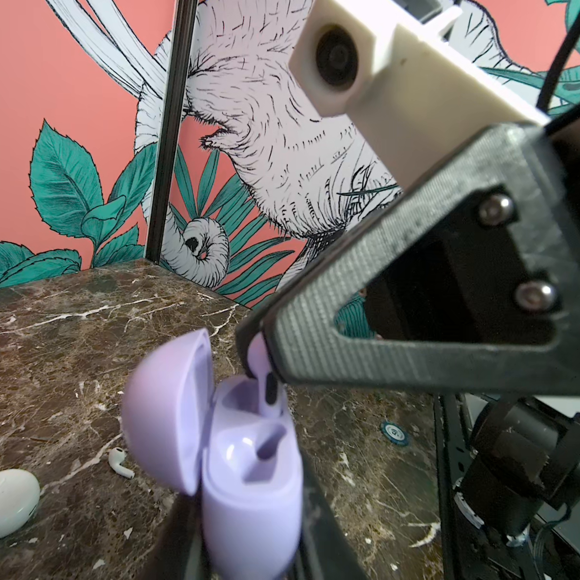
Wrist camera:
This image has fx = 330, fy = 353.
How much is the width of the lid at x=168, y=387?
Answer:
0.7 inches
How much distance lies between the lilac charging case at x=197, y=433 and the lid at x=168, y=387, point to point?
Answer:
0.5 inches
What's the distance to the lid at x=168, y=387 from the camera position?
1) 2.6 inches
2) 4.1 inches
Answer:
1)
